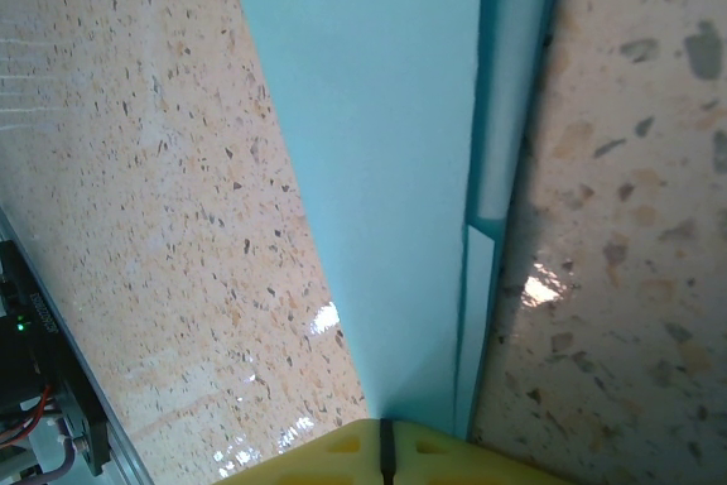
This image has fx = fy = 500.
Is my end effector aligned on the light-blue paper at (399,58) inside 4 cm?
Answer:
no
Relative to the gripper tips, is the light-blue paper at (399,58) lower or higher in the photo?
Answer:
higher
